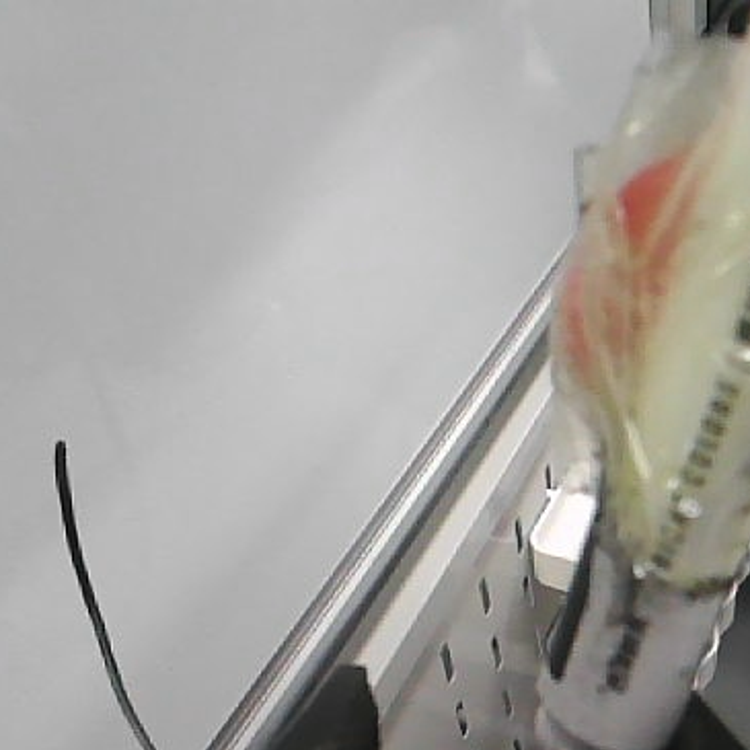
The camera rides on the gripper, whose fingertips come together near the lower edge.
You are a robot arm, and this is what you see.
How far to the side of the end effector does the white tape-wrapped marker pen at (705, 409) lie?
16 mm to the right

